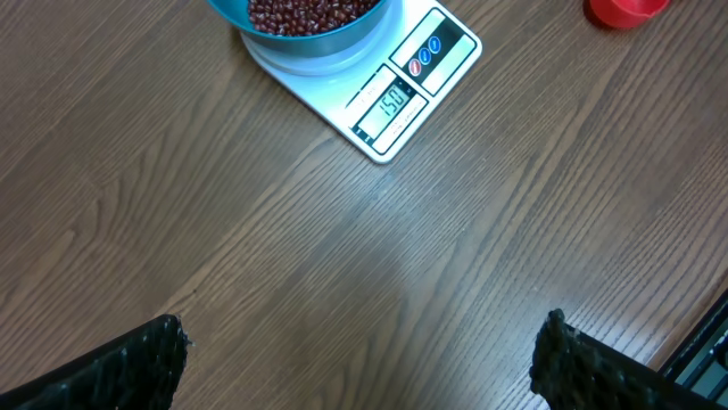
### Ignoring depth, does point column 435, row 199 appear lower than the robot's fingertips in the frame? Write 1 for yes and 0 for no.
0.

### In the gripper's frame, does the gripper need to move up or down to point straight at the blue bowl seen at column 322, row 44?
In the gripper's own frame, pointing straight at the blue bowl seen at column 322, row 44 requires the gripper to move up.

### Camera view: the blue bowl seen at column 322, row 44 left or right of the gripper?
Compared with the jaws, the blue bowl seen at column 322, row 44 is off to the left.

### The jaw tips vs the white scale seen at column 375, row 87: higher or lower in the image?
The jaw tips are lower in the image.

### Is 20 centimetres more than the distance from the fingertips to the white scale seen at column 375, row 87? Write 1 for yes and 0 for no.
0

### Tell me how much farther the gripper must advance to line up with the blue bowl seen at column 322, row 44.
The blue bowl seen at column 322, row 44 lies ahead of the gripper tips, along the gripper axis, by 239 millimetres.

